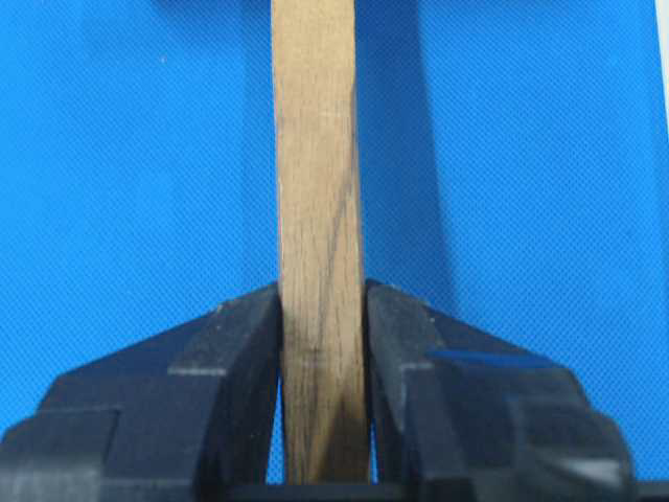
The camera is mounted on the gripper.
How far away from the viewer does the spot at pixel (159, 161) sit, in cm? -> 20.4
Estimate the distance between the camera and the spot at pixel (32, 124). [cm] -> 20.7
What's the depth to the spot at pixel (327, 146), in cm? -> 14.0
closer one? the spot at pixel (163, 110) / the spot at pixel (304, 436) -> spot at pixel (304, 436)
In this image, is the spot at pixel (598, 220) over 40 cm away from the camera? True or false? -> false
